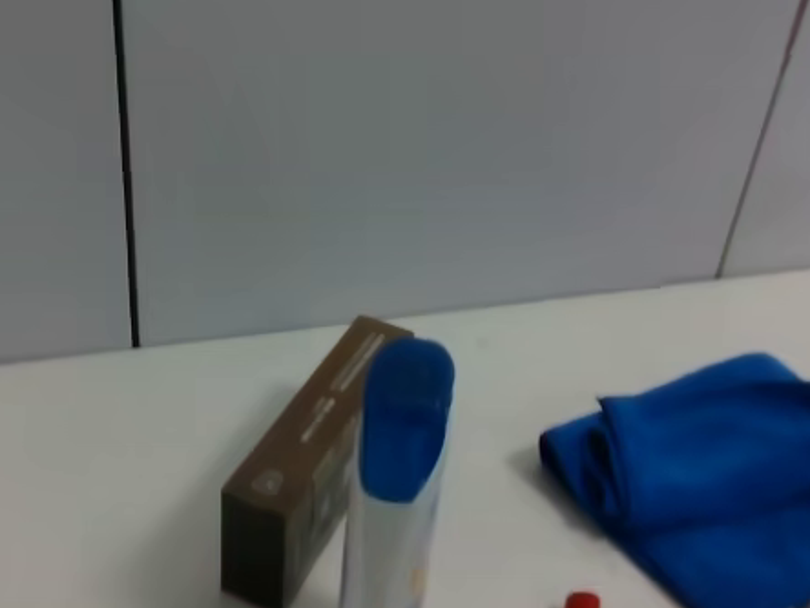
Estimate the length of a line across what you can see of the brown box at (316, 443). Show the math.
Physical size ≈ 16.1 cm
Endpoints: (229, 592), (387, 325)
Size in pixels = √((387 - 229)² + (592 - 325)²) = 310 px
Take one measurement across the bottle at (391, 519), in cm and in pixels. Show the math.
Physical size ≈ 3.2 cm
Endpoints: (349, 514), (432, 525)
Size in pixels = √((432 - 349)² + (525 - 514)²) = 84 px
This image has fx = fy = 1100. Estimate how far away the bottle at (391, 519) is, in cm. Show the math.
Distance = focal length × physical size / size in pixels = 1100 × 3.2 / 84 = 41.9 cm
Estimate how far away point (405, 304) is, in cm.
71.4
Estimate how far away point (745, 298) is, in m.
0.77
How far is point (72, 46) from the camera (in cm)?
55.2
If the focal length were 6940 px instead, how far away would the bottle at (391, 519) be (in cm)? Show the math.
Distance = focal length × physical size / size in pixels = 6940 × 3.2 / 84 = 264.4 cm
